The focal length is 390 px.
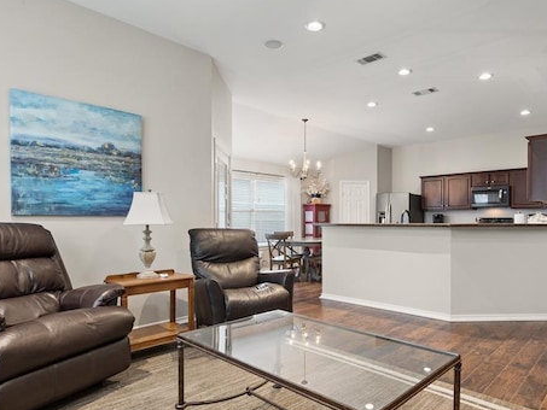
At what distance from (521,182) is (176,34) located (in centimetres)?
645

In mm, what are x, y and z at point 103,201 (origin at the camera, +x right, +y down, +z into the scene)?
(-1426, -20, 3463)

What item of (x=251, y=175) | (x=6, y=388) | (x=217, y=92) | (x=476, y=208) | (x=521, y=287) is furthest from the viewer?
(x=251, y=175)

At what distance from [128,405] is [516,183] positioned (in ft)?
23.9

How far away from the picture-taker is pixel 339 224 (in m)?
5.08

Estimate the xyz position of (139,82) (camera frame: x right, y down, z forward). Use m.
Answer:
(-1.21, -1.12, 3.73)

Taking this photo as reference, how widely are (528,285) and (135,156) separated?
4.11 metres

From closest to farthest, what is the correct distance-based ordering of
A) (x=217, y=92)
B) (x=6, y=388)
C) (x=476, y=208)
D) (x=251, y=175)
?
(x=6, y=388) < (x=217, y=92) < (x=476, y=208) < (x=251, y=175)

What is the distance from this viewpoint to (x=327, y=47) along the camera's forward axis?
3.93 m

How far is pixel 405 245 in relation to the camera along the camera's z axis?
4.32 meters

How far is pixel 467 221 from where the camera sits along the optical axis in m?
7.54

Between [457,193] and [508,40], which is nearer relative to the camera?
[508,40]

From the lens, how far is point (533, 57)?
3913mm

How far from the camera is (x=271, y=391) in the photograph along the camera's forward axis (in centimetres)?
236

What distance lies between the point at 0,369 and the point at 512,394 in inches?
108

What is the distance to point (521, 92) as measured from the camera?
4.97m

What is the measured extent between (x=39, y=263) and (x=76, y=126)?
45.5 inches

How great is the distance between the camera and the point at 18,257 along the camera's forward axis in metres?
2.78

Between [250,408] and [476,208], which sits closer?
[250,408]

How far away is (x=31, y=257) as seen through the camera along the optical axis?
284cm

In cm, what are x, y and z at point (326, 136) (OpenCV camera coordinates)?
(115, -144, 813)

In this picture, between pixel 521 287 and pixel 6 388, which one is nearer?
pixel 6 388

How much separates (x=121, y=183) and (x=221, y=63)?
180cm
